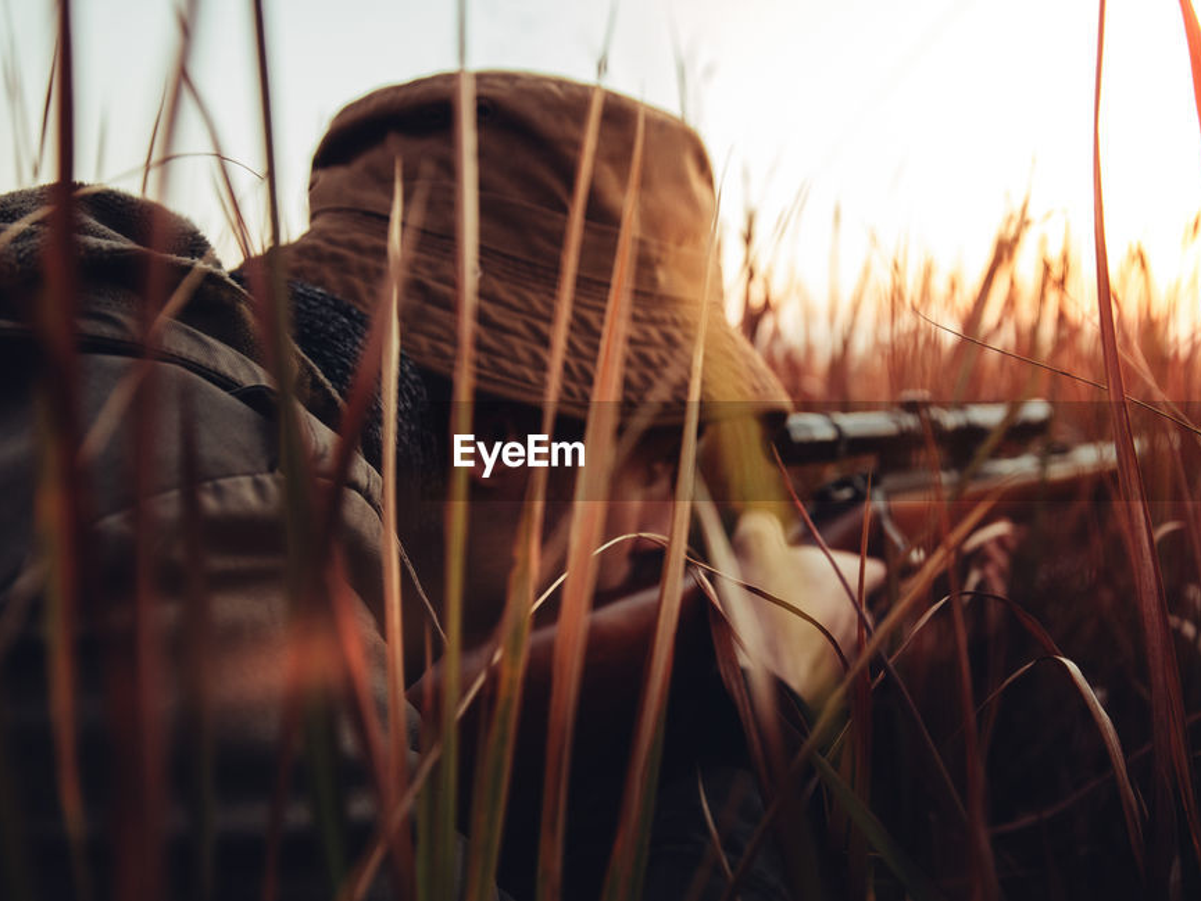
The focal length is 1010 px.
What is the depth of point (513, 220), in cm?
54.5
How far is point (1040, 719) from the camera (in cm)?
52.3
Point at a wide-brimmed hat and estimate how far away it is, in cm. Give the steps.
Location: (536, 239)
Opposite edges: (324, 135), (786, 392)
Span in the image = √((786 - 324)² + (392 - 135)²) = 529 px
Actual span ≈ 28.8 cm
Distance from the camera = focal length × actual span / span in the image = 1010 × 28.8 / 529 = 55.0 cm
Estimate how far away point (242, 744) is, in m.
0.262
